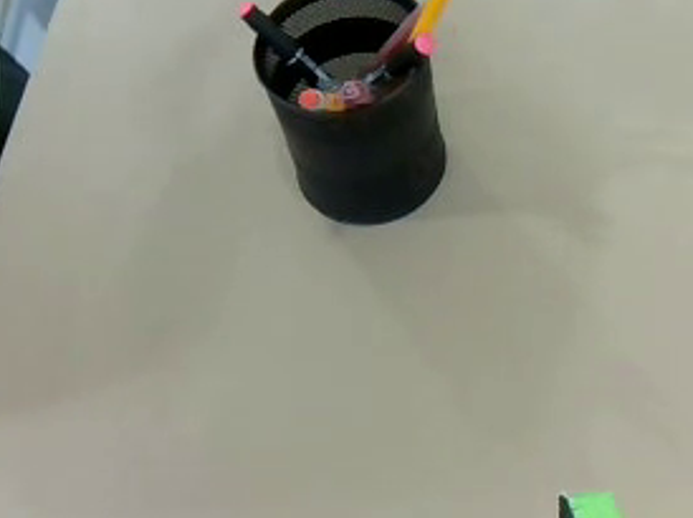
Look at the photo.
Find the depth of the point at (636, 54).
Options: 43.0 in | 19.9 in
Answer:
19.9 in
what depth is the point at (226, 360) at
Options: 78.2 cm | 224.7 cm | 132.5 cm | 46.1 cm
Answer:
46.1 cm
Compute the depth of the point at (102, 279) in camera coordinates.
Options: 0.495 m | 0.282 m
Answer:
0.495 m
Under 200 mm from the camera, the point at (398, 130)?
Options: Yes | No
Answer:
No
